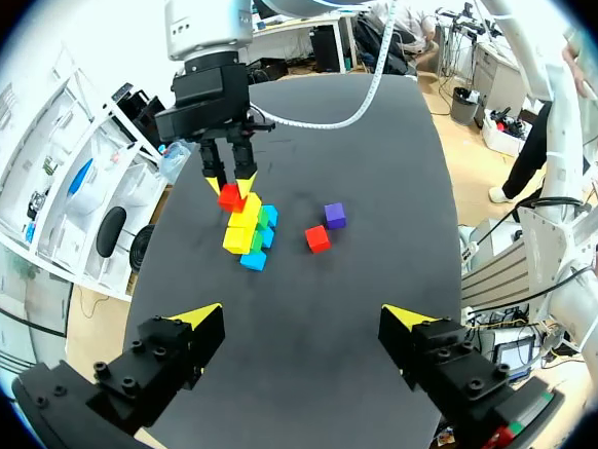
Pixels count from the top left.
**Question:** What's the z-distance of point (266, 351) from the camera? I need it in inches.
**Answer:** 11.7 in

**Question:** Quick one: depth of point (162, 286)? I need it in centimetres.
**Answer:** 39.4 cm

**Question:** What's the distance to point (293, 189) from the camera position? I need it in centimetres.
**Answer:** 42.6 cm

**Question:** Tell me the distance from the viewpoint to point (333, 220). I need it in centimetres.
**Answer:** 34.2 cm

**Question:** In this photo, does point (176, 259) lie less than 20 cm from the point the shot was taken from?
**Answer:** no

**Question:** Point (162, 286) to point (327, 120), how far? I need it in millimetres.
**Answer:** 556 mm

